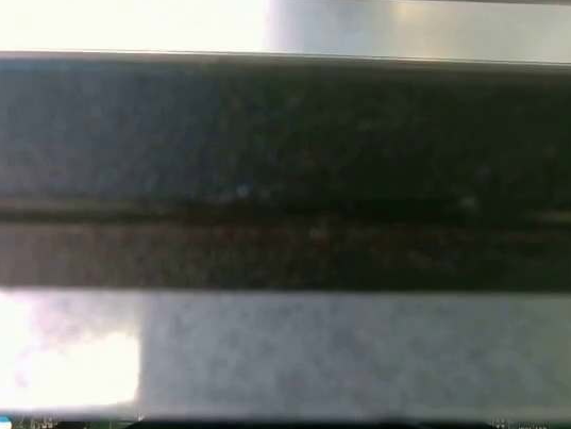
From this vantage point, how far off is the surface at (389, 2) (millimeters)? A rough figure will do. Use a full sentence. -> Measured from the camera, the surface at (389, 2) is 209 mm away.
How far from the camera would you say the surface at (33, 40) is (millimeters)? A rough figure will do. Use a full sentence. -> The z-distance from the camera to the surface at (33, 40) is 194 mm.
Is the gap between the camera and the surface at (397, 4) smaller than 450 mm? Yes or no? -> yes
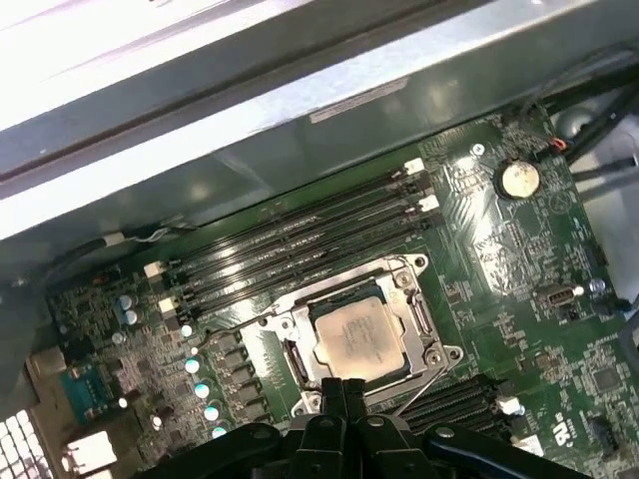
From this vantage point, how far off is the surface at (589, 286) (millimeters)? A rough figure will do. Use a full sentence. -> Measured from the camera, the surface at (589, 286) is 219 mm away.
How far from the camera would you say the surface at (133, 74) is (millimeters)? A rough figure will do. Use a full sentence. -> The z-distance from the camera to the surface at (133, 74) is 72 mm.
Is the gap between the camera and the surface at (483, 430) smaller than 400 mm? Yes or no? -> yes
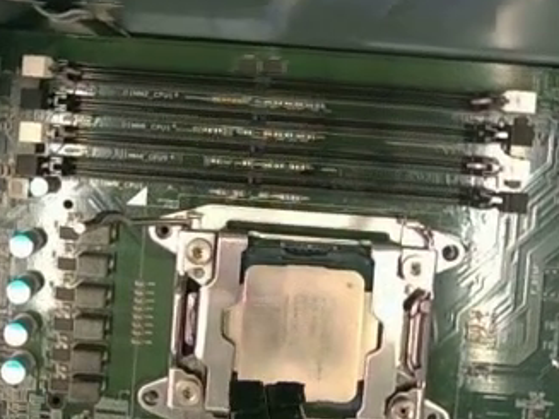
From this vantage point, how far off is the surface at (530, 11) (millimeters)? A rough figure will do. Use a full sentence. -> Measured from the camera, the surface at (530, 11) is 153 mm away.
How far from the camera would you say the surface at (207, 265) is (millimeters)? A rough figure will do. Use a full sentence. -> The z-distance from the camera to the surface at (207, 265) is 221 mm.
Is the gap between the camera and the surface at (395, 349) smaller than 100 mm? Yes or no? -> no
